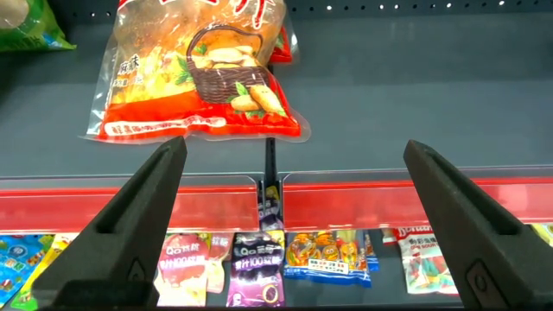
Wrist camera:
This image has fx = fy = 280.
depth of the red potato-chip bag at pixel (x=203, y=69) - 30.0 cm
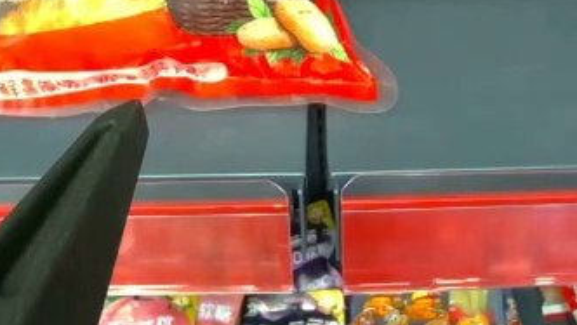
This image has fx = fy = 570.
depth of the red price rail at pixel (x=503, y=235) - 27.9 cm
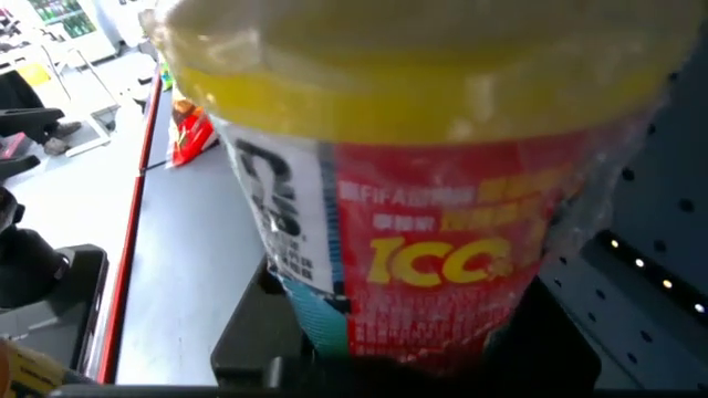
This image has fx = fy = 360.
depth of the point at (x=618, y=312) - 17.8 cm
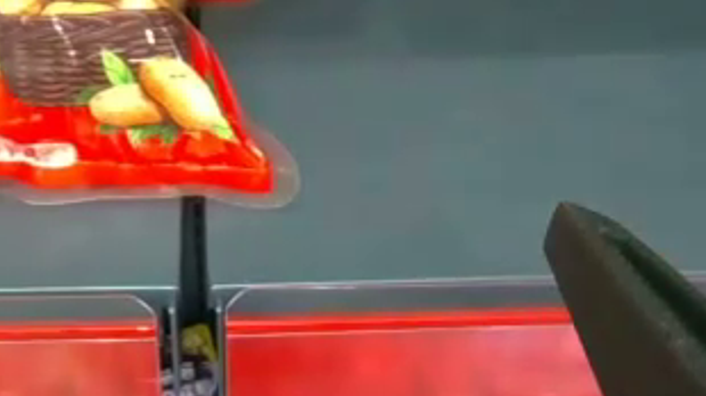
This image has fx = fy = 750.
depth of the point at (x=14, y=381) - 26.6 cm
